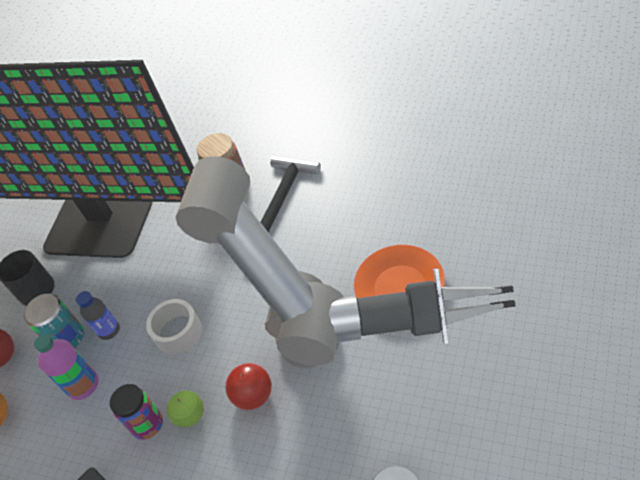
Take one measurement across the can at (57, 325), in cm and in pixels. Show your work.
Actual size ≈ 12.5 cm
Endpoints: (32, 300), (77, 345)
Apparent size = √((77 − 32)² + (345 − 300)²) = 64 px
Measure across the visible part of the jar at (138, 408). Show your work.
Actual size ≈ 6.0 cm
Endpoints: (122, 424), (149, 399)
Apparent size = √((149 − 122)² + (424 − 399)²) = 37 px
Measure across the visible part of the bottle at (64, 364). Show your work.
Actual size ≈ 6.5 cm
Endpoints: (51, 379), (77, 352)
Apparent size = √((77 − 51)² + (379 − 352)²) = 37 px
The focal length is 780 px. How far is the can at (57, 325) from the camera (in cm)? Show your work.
Depth = focal length × actual size ÷ apparent size = 780 × 12.5 ÷ 64 = 152.3 cm
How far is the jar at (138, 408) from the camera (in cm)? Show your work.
Depth = focal length × actual size ÷ apparent size = 780 × 6.0 ÷ 37 = 126.5 cm
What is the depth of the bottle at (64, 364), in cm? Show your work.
Depth = focal length × actual size ÷ apparent size = 780 × 6.5 ÷ 37 = 137.0 cm
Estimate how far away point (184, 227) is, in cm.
113.2
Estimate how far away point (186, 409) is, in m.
1.342
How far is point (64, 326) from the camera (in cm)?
148.6
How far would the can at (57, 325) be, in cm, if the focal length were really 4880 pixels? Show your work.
Depth = focal length × actual size ÷ apparent size = 4880 × 12.5 ÷ 64 = 953.1 cm
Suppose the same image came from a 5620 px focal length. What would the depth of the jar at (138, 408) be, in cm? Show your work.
Depth = focal length × actual size ÷ apparent size = 5620 × 6.0 ÷ 37 = 911.4 cm
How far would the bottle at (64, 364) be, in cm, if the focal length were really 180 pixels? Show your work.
Depth = focal length × actual size ÷ apparent size = 180 × 6.5 ÷ 37 = 31.6 cm
